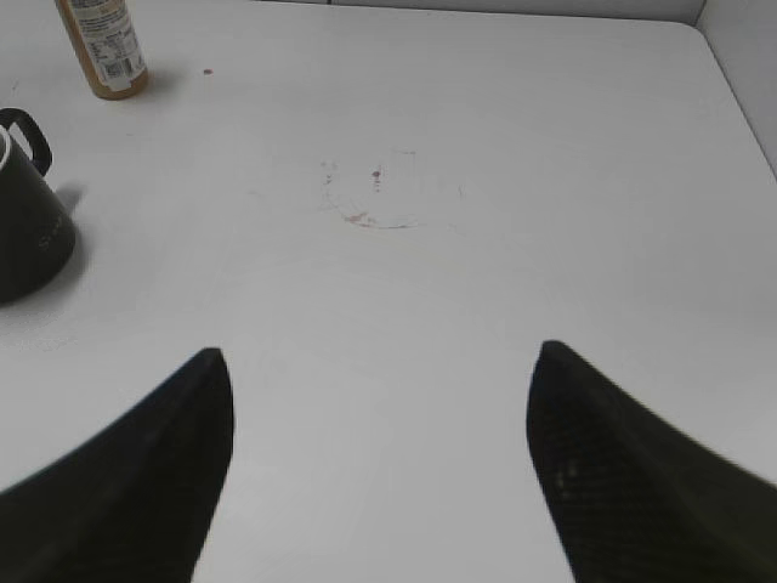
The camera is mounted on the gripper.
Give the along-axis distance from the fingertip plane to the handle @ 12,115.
approx. 338 mm
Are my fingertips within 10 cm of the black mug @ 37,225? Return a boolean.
false
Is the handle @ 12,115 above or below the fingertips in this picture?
above
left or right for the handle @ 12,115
left
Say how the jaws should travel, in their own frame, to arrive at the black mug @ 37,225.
left 210 mm, then down 55 mm, then forward 255 mm
